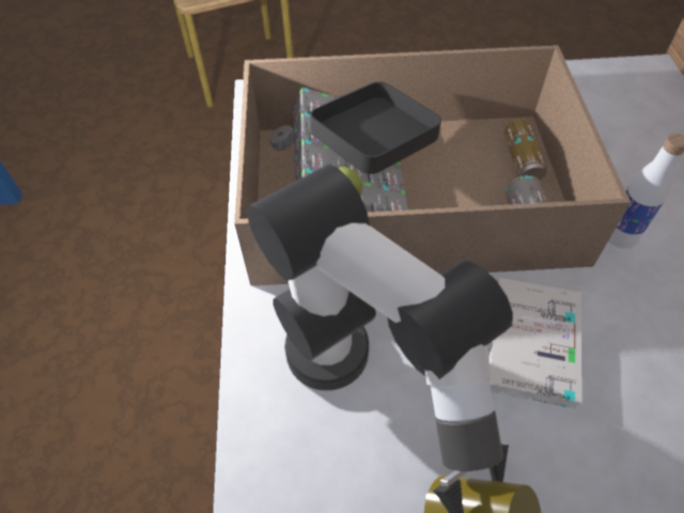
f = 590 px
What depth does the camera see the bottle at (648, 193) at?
That's 0.936 m.
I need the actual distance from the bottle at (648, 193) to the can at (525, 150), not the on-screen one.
They're about 0.253 m apart.
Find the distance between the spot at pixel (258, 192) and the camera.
Looks like 1.135 m.
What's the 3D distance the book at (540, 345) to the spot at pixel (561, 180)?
Best guess: 0.373 m.
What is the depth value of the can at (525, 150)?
Approximately 1.120 m.
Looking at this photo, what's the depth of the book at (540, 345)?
Around 0.908 m.
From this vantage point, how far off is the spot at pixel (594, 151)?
It's 0.976 m away.
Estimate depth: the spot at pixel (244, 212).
It's 0.933 m away.
